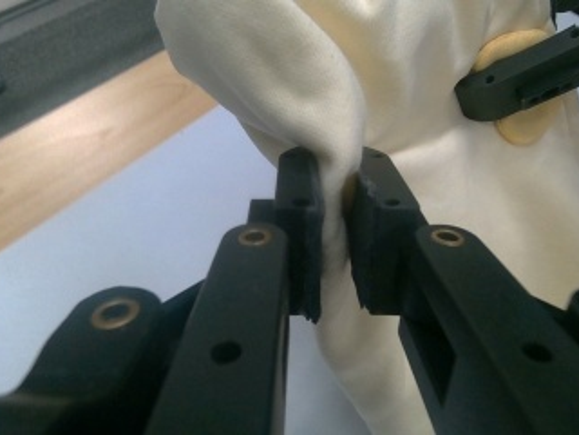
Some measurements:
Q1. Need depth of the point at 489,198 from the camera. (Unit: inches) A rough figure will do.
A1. Maybe 6 inches.

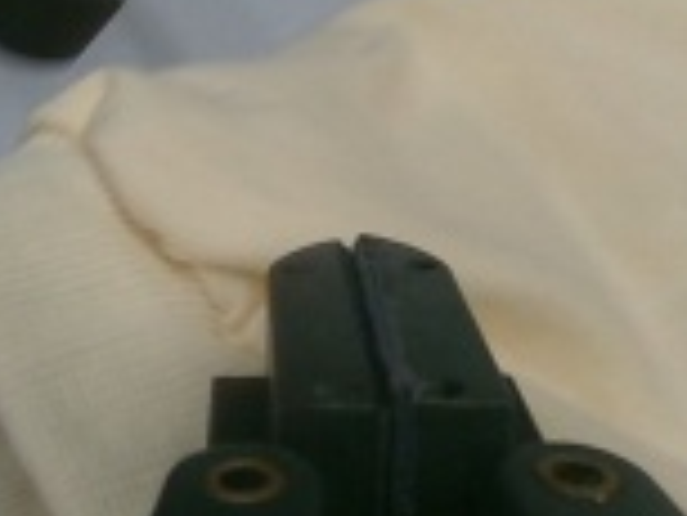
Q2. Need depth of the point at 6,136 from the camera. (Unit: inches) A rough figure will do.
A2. Maybe 9 inches.

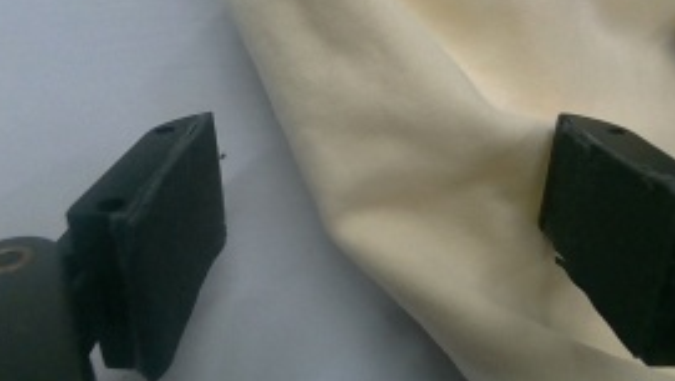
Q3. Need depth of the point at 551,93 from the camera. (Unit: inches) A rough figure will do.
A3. Maybe 4 inches.

